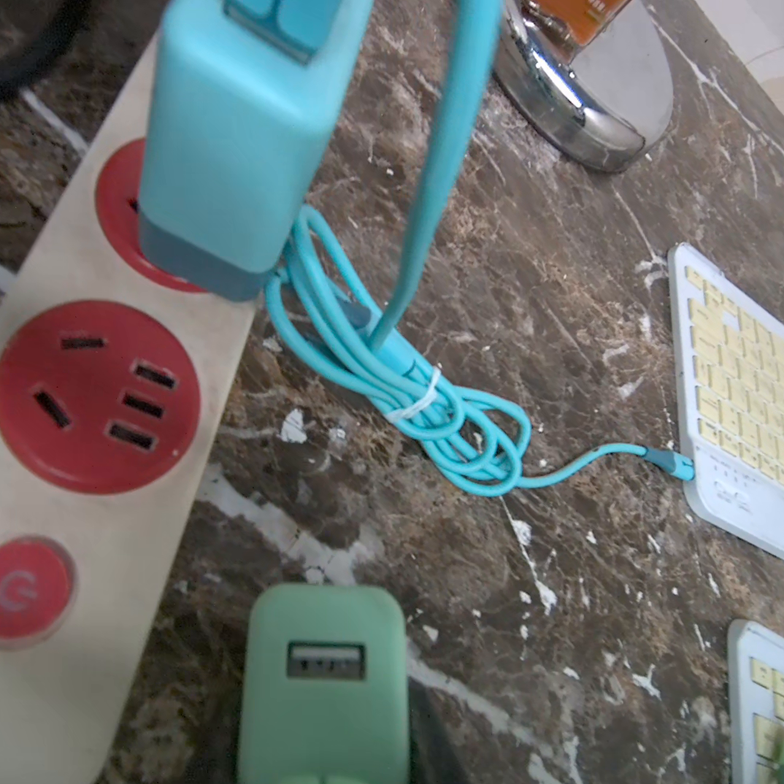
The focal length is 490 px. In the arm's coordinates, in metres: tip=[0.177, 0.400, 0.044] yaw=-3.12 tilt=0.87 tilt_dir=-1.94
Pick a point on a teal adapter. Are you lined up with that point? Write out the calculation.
Teal adapter: at (231, 150)
Where the gripper would land if it went straight down: (325, 713)
Gap right in the image ≈ -0.034 m
Gap up in the image ≈ 0.077 m
Image right, in the arm's axes = (cos(yaw), sin(yaw)) = (cos(-3.12), sin(-3.12)) = (-1.000, -0.022)
Image up, in the arm's axes = (-sin(yaw), cos(yaw)) = (0.022, -1.000)
Move = gap right × image right + gap up × image up = -0.034 × (-1.000, -0.022) + 0.077 × (0.022, -1.000) = (0.036, -0.076) m
Goal = tip + move = (0.177, 0.400) + (0.036, -0.076) = (0.213, 0.324) m
Length of the move = √(0.036² + (-0.076)²) = 0.084 m
Lined up (within 0.02 m)? 0.084 ≥ 0.02, so no
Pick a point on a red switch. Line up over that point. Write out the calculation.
Red switch: at (16, 592)
Where the gripper would land if it went straight down: (325, 713)
Gap right in the image ≈ -0.056 m
Gap up in the image ≈ 0.019 m
Image right, in the arm's axes = (cos(yaw), sin(yaw)) = (cos(-3.12), sin(-3.12)) = (-1.000, -0.022)
Image up, in the arm's axes = (-sin(yaw), cos(yaw)) = (0.022, -1.000)
Move = gap right × image right + gap up × image up = -0.056 × (-1.000, -0.022) + 0.019 × (0.022, -1.000) = (0.056, -0.018) m
Goal = tip + move = (0.177, 0.400) + (0.056, -0.018) = (0.233, 0.382) m
Length of the move = √(0.056² + (-0.018)²) = 0.059 m
Lined up already (within 0.02 m)? 0.059 ≥ 0.02, so no
